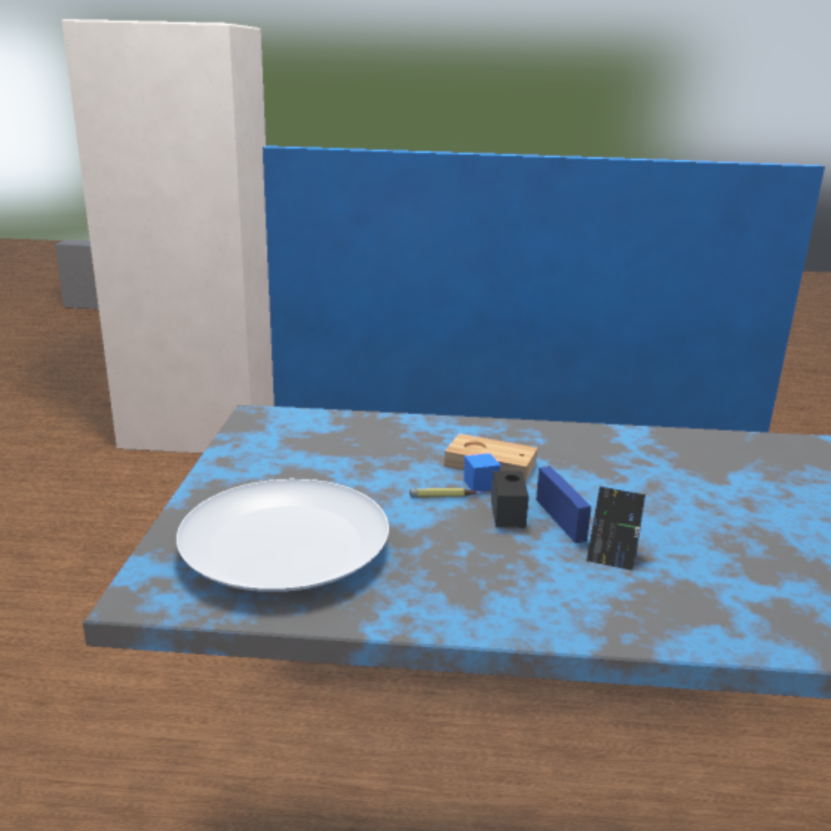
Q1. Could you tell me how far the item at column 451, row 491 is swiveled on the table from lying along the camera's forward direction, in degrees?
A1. 86 deg

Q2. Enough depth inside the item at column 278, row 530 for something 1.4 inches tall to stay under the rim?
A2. no

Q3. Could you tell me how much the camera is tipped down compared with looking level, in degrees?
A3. 23 deg

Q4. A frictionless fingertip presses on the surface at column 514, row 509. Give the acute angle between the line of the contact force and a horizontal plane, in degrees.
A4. 0 deg

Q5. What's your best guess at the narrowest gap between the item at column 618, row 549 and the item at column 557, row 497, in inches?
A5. 0.2 inches

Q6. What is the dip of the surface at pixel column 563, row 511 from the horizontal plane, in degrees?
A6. 90 deg

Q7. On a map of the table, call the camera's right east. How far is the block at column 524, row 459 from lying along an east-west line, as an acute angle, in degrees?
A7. 21 deg

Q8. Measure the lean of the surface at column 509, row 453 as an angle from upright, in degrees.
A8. 90 deg

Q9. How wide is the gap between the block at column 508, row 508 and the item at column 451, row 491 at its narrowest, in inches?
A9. 0.6 inches

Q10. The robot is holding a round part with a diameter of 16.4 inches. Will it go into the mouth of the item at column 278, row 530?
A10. no

